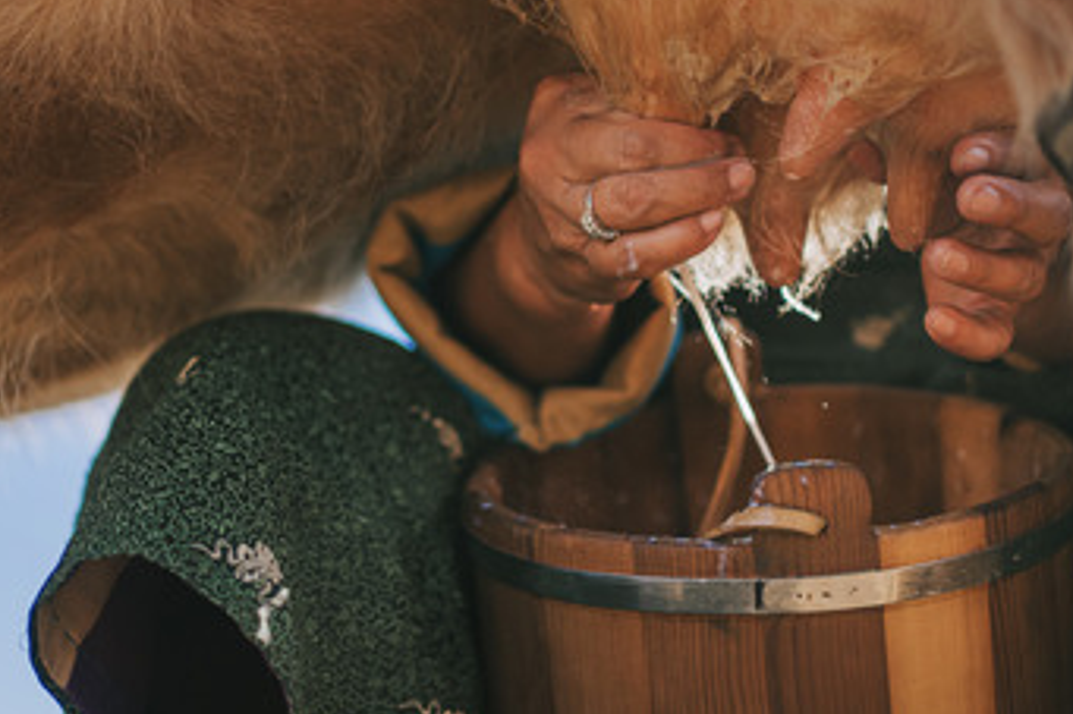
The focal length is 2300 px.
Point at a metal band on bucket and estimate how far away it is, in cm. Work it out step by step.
Position in the image: (775, 589)
Edge pixels: (498, 583), (1065, 545)
Size in pixels = sqrt((1065 - 498)^2 + (583 - 545)^2) = 568 px
True size ≈ 25.8 cm
Depth = focal length * true size / size in pixels = 2300 * 25.8 / 568 = 104.5 cm
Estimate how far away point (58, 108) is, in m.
1.161
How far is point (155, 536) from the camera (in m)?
1.126
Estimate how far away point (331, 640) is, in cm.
113.6
